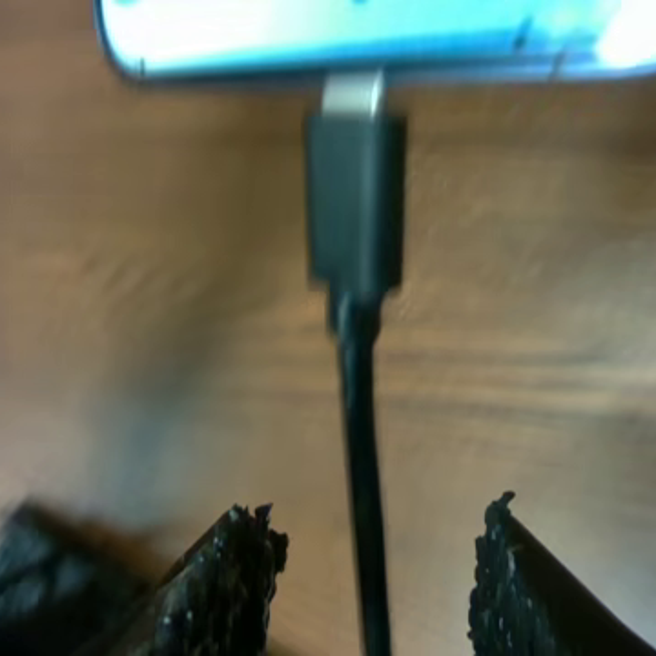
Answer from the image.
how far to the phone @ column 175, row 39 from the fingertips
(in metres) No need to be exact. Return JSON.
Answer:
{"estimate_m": 0.08}
